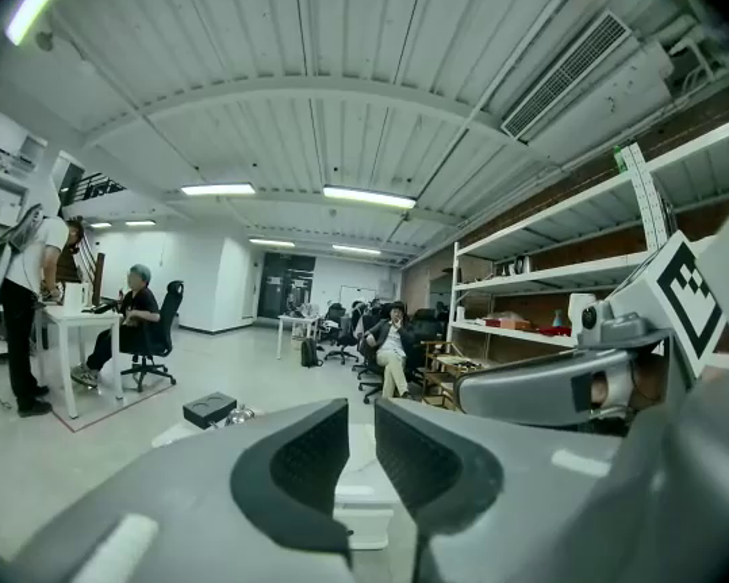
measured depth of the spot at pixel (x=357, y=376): 2.97 metres.
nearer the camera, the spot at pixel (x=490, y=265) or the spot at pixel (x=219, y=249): The spot at pixel (x=490, y=265).
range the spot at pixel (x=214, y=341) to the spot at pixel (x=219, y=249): 2.12 metres.
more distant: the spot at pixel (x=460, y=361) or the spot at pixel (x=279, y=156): The spot at pixel (x=279, y=156).
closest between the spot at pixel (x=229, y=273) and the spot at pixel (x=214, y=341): The spot at pixel (x=214, y=341).
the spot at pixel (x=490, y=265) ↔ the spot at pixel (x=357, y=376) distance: 2.51 metres.
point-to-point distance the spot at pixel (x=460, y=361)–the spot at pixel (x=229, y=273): 5.18 metres.
